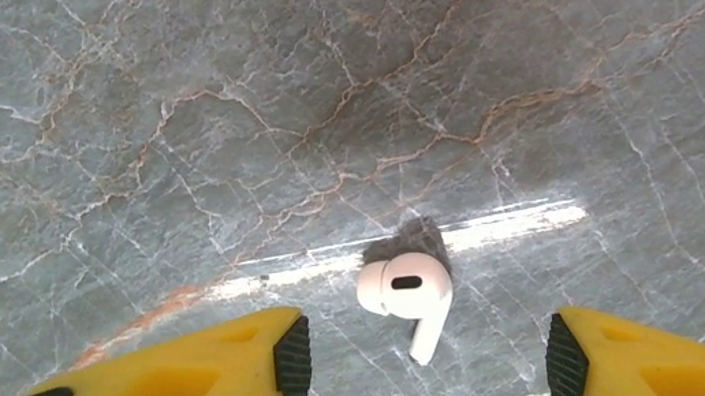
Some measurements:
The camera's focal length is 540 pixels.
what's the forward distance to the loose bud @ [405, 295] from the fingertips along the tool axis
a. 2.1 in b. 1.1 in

b. 1.1 in

